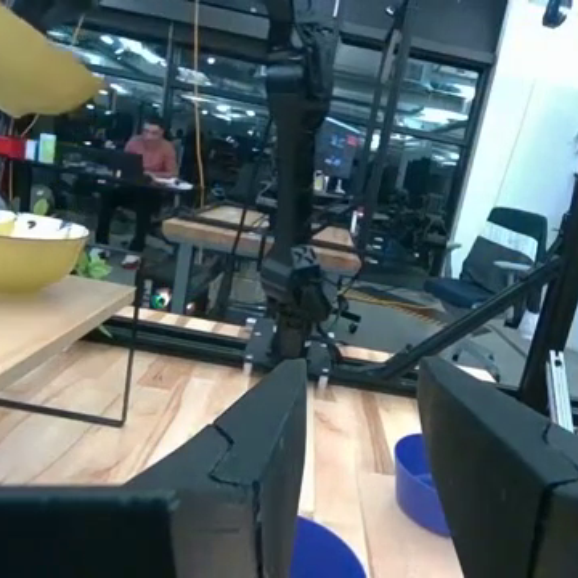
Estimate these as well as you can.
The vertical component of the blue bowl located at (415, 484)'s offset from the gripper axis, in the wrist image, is 27.0 centimeters down.
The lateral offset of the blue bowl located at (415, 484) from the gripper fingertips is 7.6 centimeters right.
